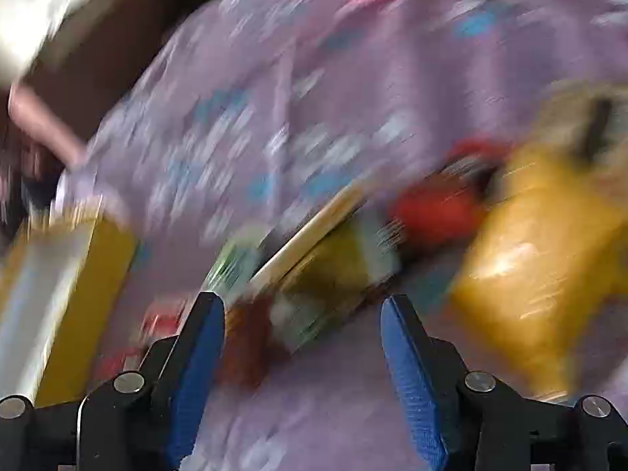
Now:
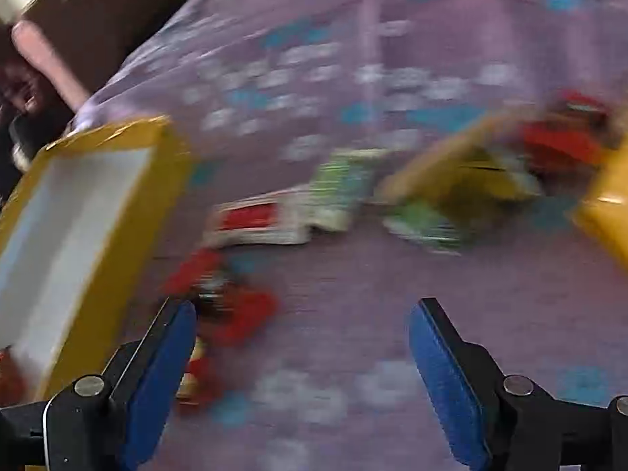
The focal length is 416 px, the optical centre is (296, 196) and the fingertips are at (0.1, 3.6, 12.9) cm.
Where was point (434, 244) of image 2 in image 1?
[301, 333]
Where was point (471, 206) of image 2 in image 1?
[335, 290]
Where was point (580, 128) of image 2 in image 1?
[455, 190]
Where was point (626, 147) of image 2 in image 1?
[505, 212]
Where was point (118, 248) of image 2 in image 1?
[69, 331]
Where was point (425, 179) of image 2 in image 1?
[281, 271]
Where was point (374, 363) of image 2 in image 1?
[254, 440]
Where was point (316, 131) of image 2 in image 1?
[227, 209]
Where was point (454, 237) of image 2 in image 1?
[319, 325]
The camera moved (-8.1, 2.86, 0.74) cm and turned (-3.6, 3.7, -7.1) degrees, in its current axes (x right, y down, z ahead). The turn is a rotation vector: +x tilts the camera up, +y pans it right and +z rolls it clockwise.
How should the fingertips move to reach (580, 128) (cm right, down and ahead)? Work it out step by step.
Same point in image 1: (455, 190)
Lens distortion: too large to triangulate
Depth by eye ≈ 17.0 cm
Right of the camera ≈ 14.1 cm
Down from the camera ≈ -3.4 cm
Offset = (right, down, depth) - fingertips = (14.1, -3.4, 17.0) - (0.1, 3.6, 12.9) = (14.0, -7.0, 4.1) cm
Between the fingers? no
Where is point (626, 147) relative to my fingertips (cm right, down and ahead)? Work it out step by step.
Same point in image 1: (505, 212)
Lens distortion: too large to triangulate
Depth by eye ≈ 14.3 cm
Right of the camera ≈ 14.9 cm
Down from the camera ≈ -2.2 cm
Offset = (right, down, depth) - fingertips = (14.9, -2.2, 14.3) - (0.1, 3.6, 12.9) = (14.8, -5.8, 1.4) cm
Between the fingers? no
